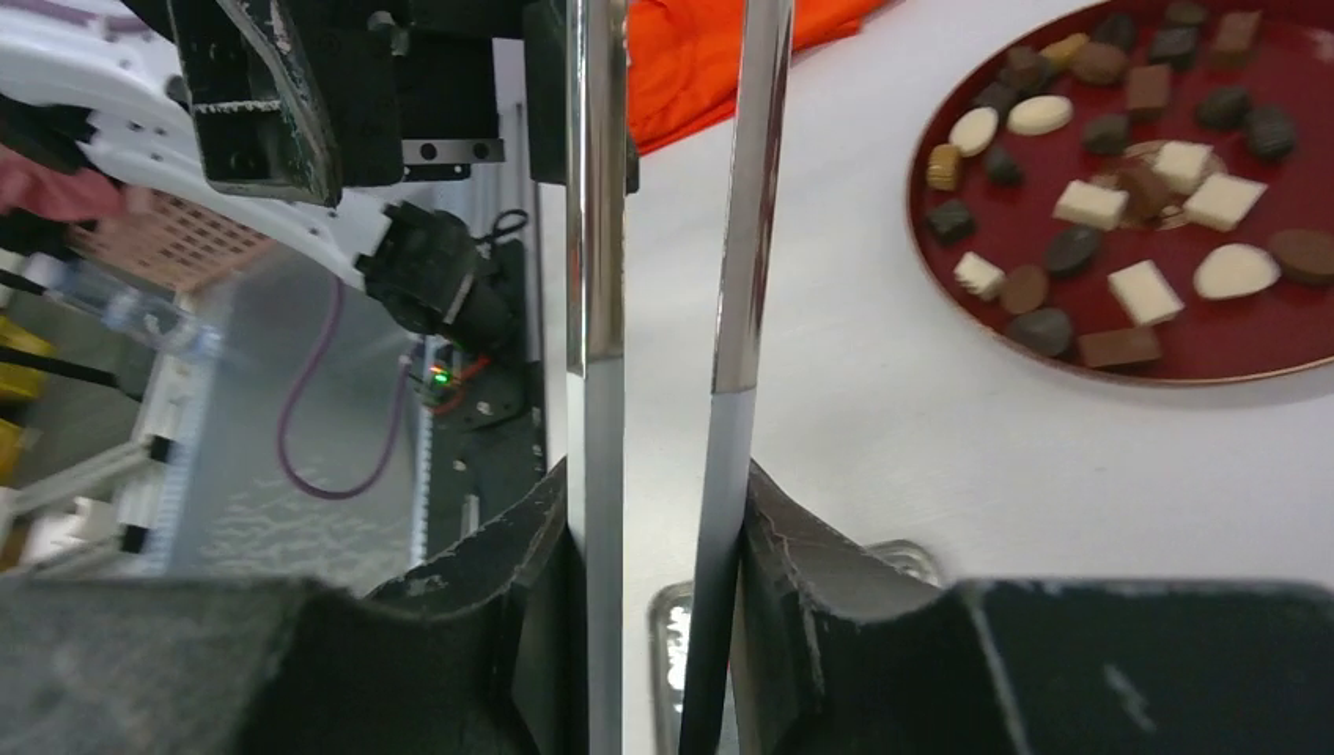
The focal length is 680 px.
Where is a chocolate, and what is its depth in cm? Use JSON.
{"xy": [1072, 250], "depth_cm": 42.3}
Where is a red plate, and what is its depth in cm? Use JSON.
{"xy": [1257, 337], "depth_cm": 37.0}
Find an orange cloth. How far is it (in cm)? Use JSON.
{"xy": [669, 47], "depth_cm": 67.4}
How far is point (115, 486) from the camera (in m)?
0.81
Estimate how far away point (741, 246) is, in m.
0.09
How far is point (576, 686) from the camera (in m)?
0.10
